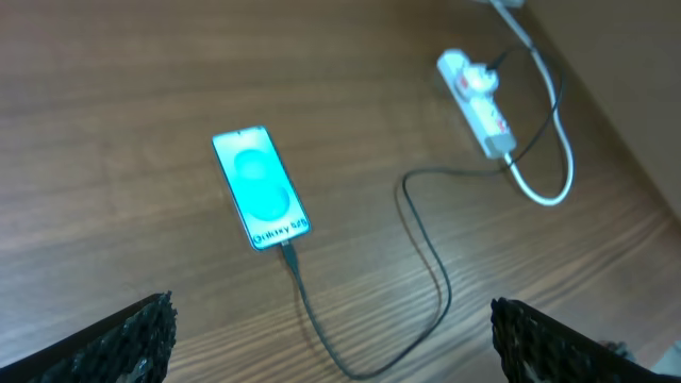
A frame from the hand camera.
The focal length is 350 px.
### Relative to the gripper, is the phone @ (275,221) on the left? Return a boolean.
true

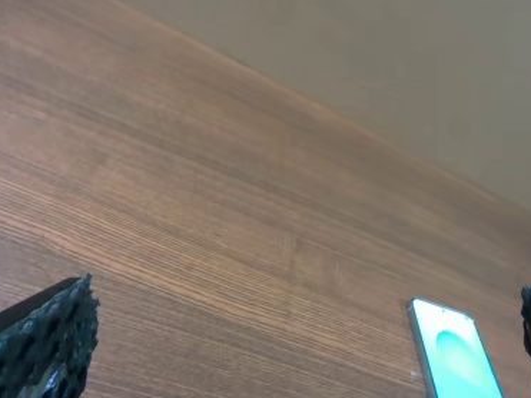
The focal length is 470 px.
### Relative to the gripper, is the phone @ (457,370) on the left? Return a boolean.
false

